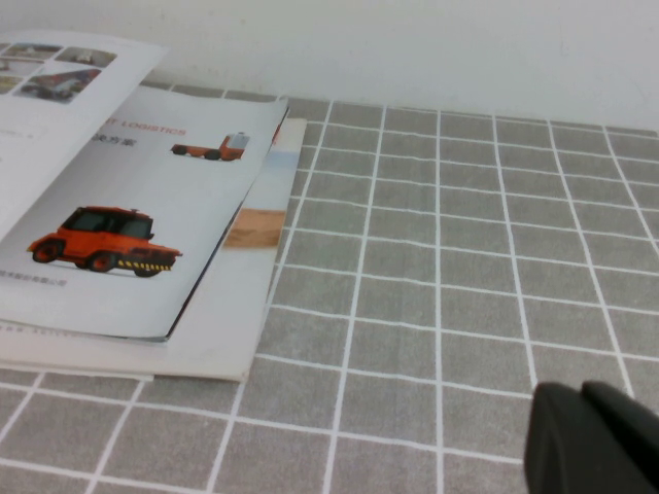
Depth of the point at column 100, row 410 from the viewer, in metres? 0.292 metres
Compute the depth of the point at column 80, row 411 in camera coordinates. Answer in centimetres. 29.1 centimetres
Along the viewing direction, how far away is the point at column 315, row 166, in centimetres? 48.2 centimetres
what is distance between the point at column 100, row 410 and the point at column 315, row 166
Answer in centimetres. 25.6 centimetres
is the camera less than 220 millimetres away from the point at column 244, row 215 no
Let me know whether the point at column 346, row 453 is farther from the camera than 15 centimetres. yes
